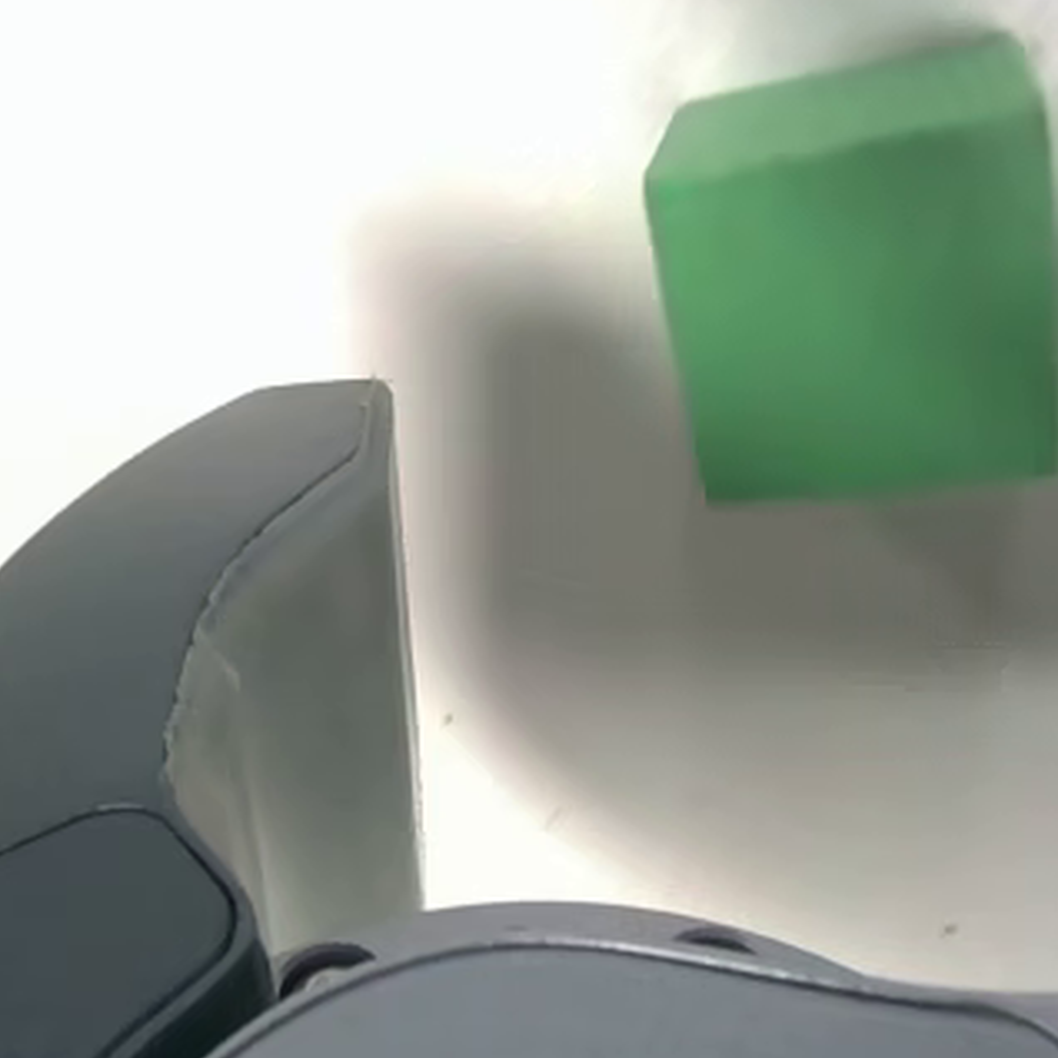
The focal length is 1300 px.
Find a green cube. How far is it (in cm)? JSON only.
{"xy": [860, 264], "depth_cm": 13.5}
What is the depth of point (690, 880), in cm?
23.6
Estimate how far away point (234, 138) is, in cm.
19.3
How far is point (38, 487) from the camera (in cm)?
23.8
